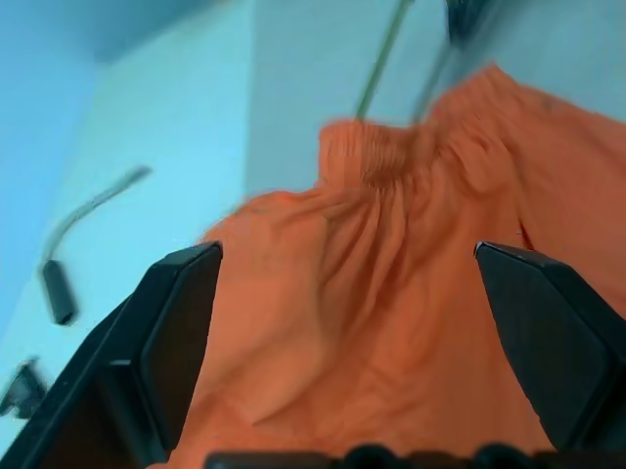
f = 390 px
Operator: How far off is the spot at column 199, row 268 from whoever took this picture (millimeters)? Roughly is fine.
Robot: Approx. 85 mm
Operator: What is the distance between the camera and the orange cloth at pixel column 391, row 292 (millimeters)? Roughly is fine.
Robot: Approx. 268 mm
